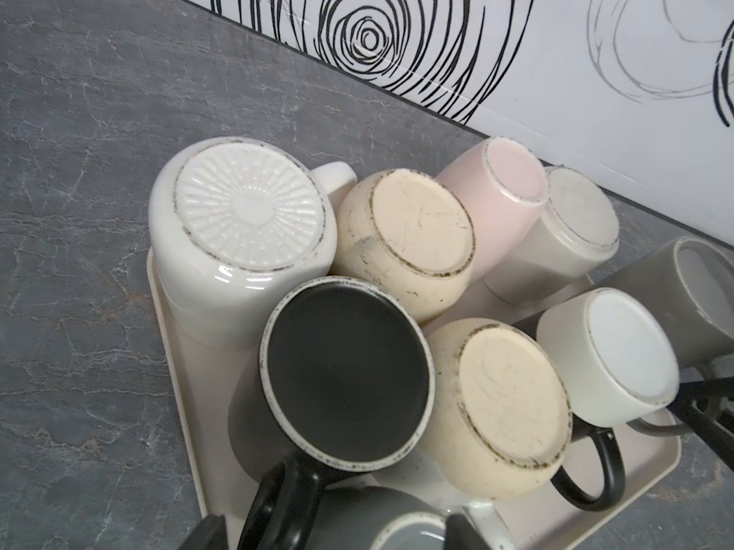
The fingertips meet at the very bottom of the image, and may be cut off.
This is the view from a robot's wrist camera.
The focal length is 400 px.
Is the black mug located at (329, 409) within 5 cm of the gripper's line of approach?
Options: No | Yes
Yes
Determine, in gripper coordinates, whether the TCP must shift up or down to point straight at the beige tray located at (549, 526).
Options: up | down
down
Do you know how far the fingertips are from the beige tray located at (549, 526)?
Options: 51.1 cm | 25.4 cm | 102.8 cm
25.4 cm
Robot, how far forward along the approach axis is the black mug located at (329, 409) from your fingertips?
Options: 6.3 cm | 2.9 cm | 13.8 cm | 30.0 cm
6.3 cm
